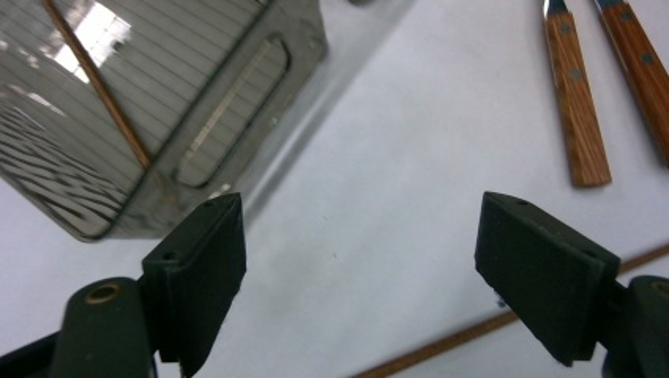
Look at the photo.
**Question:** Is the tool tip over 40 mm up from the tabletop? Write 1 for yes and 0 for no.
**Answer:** 1.

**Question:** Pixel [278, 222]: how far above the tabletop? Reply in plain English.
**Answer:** Its height is 0 mm.

